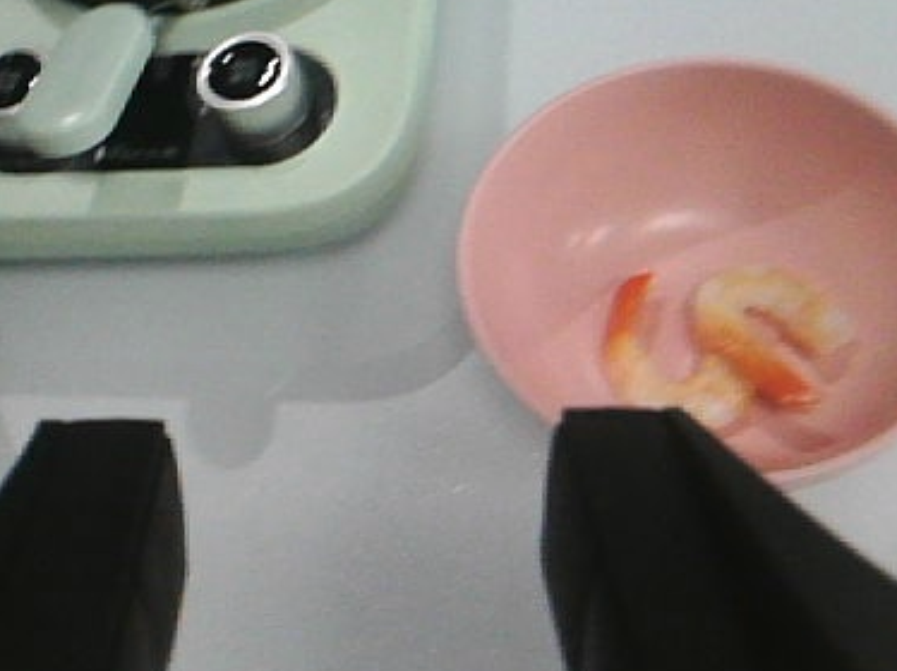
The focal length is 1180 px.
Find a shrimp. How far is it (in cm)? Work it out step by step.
Pixel: (759, 315)
Edge pixels: (710, 281), (812, 361)
Span in the image = sqrt((812 - 710)**2 + (361 - 281)**2) = 130 px
Real span ~ 3.7 cm
Depth = focal length * real span / span in the image = 1180 * 3.7 / 130 = 33.6 cm
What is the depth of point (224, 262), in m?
0.430
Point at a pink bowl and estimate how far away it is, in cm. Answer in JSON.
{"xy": [684, 171], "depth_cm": 36.8}
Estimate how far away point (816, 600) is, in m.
0.078
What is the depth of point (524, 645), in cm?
33.1
